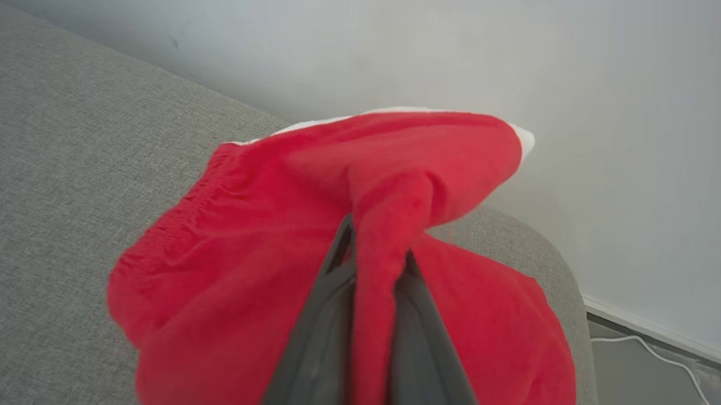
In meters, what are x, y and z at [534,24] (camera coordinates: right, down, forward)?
(0.168, -0.172, 0.311)

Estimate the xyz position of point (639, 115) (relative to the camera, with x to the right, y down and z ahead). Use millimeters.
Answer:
(312, -97, 356)

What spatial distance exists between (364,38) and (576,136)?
28.1cm

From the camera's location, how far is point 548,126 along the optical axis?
402 millimetres

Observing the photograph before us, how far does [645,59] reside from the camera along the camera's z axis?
30.9 centimetres

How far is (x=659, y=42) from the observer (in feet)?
0.958

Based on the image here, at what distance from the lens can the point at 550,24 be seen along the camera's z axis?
30.8 cm

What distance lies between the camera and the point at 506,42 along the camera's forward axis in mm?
335

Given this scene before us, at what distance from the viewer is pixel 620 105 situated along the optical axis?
35.4cm

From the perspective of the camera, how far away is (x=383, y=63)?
39.2 centimetres

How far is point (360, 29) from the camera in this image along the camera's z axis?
1.184 feet

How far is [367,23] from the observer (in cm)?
35.3

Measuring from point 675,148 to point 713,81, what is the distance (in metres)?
0.094

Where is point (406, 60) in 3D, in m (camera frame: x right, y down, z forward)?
(0.052, -0.161, 0.379)
